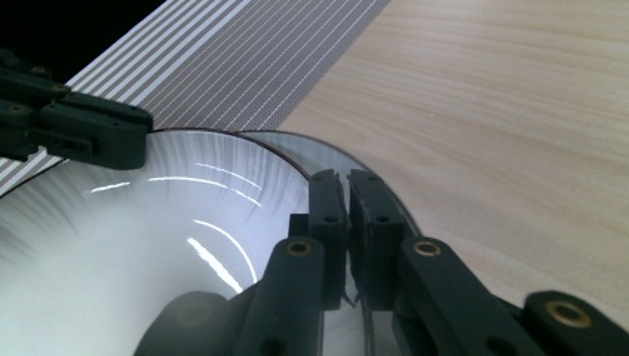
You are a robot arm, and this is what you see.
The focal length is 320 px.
> which one closer to camera, the spot at pixel (242, 241) or the spot at pixel (386, 79)?
The spot at pixel (242, 241) is nearer.
> With the spot at pixel (165, 275) as zero, what's the depth of the spot at pixel (432, 37), in centimeters? No need to be exact.
Roughly 5 cm.
> Is the spot at pixel (419, 144) further away from the camera than the spot at pixel (537, 279)? Answer yes or no.
Yes
> What is the depth value of the spot at pixel (606, 254), in centimeters? No need to be exact.
Estimated at 12 cm.
